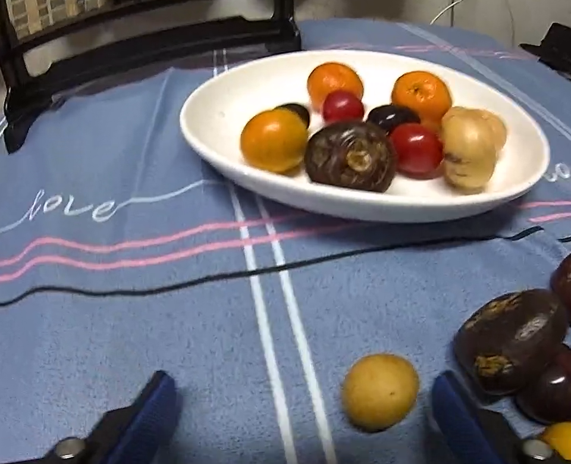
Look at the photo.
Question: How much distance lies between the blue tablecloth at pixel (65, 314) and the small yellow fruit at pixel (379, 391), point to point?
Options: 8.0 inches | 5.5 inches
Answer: 5.5 inches

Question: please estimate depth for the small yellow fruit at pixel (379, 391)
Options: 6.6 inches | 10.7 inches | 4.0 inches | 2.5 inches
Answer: 4.0 inches

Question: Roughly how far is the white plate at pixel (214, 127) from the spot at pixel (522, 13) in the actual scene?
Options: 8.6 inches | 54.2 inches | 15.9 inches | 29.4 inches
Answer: 54.2 inches

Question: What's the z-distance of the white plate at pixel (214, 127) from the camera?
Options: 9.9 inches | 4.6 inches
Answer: 9.9 inches

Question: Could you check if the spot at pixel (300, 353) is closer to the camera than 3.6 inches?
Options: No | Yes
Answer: No

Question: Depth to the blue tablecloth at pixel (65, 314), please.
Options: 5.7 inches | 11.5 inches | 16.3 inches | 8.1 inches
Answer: 5.7 inches

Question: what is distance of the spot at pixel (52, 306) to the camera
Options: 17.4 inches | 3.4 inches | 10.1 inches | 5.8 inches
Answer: 5.8 inches

